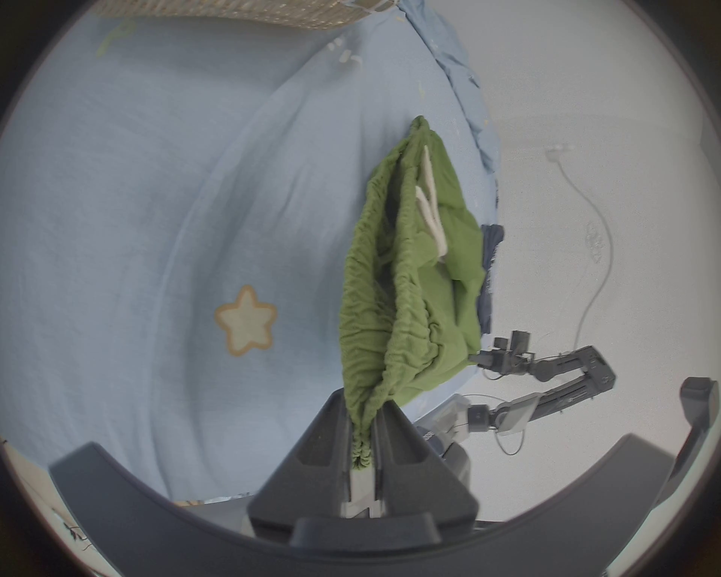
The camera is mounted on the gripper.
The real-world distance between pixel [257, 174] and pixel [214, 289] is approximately 6.7 centimetres.
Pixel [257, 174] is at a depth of 9.3 centimetres.
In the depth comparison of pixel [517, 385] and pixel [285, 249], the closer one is pixel [285, 249].
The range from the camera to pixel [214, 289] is 8.4 centimetres.
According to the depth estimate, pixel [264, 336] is 10.6 centimetres from the camera.
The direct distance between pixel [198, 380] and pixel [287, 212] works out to 10.8 centimetres.
